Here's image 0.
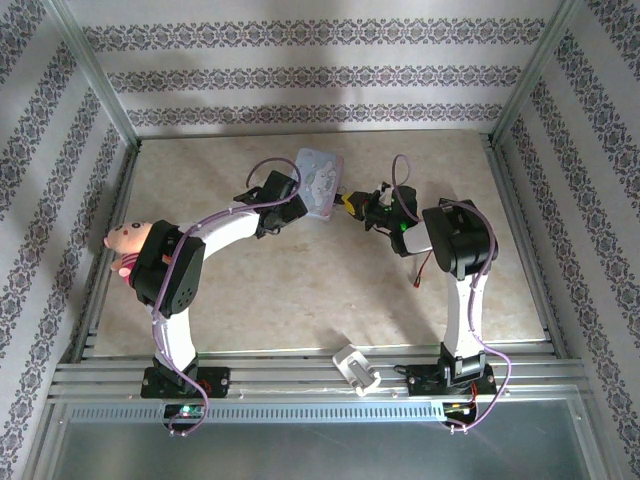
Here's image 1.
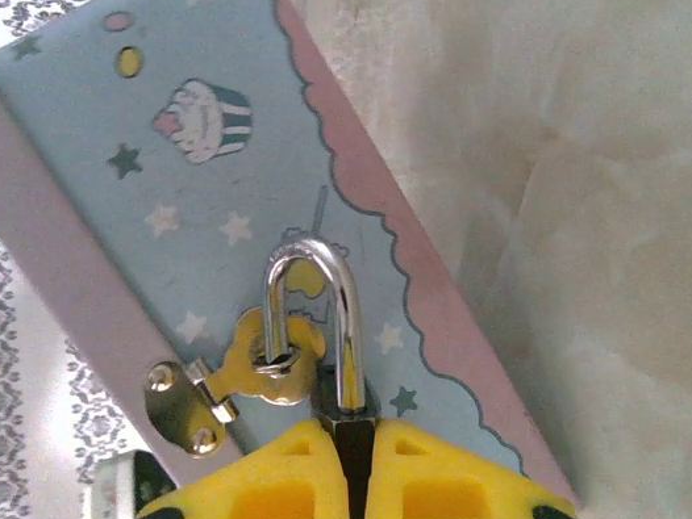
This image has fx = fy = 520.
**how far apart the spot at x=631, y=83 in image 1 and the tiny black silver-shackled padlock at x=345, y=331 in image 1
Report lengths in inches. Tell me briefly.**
Straight line: 2.7 inches.

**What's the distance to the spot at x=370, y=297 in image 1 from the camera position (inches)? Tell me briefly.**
That's 4.9 inches.

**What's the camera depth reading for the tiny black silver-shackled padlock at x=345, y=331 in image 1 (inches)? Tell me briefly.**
About 3.7 inches.

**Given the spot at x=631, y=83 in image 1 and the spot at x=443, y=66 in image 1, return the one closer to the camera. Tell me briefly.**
The spot at x=631, y=83 in image 1, I think.

